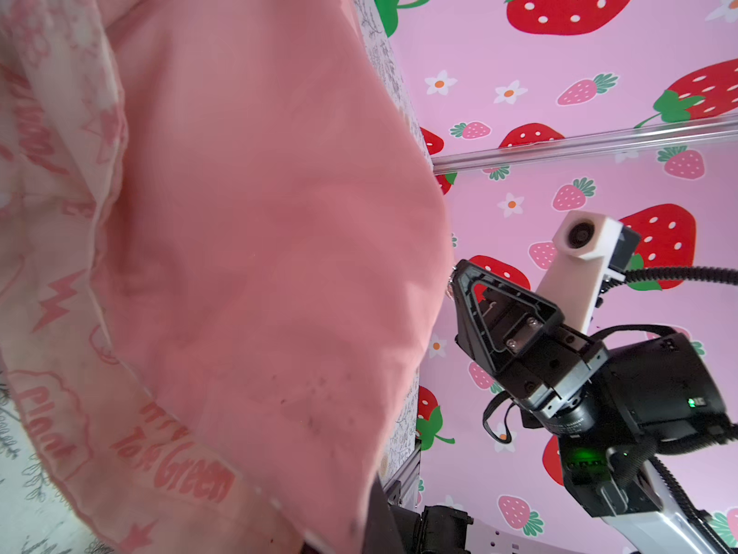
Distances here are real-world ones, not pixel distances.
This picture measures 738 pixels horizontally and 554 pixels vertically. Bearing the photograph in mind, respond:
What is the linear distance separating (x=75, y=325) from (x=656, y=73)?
34.94 inches

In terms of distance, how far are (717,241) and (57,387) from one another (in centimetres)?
100.8

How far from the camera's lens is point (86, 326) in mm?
135

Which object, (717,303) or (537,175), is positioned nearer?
(717,303)

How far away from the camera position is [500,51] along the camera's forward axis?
1.914 feet

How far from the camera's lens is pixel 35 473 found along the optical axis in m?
0.124

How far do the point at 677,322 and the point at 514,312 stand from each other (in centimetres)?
69.7

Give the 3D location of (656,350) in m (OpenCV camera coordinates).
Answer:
(0.206, 0.050, 0.233)

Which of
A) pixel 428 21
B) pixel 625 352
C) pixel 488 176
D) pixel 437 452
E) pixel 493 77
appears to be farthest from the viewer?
pixel 488 176

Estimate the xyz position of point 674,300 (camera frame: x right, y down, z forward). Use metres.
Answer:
(0.631, 0.046, 0.676)

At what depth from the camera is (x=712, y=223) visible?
679 millimetres

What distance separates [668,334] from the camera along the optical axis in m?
0.246

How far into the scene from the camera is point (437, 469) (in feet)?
2.600

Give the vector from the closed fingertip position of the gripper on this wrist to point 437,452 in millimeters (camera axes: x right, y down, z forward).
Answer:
(180, 373, 708)

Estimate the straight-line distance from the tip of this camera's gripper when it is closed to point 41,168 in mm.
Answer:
161

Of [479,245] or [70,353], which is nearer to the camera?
[70,353]

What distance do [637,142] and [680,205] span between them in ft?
0.516

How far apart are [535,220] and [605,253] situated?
664mm

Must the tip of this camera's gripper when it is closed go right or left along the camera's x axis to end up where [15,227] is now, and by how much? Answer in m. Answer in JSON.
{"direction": "left", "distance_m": 0.134}

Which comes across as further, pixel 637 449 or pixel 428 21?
pixel 428 21

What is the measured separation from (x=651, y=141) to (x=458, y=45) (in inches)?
19.90

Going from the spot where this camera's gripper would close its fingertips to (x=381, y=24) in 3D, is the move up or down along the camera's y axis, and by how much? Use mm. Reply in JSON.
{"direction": "up", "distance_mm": 417}

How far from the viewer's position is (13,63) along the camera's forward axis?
0.113 m

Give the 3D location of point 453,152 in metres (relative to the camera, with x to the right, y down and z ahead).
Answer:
(0.227, -0.317, 0.878)

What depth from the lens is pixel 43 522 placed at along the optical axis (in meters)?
0.126

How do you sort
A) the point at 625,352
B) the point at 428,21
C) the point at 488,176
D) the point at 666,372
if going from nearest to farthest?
the point at 666,372 < the point at 625,352 < the point at 428,21 < the point at 488,176

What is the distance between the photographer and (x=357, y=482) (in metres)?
0.080
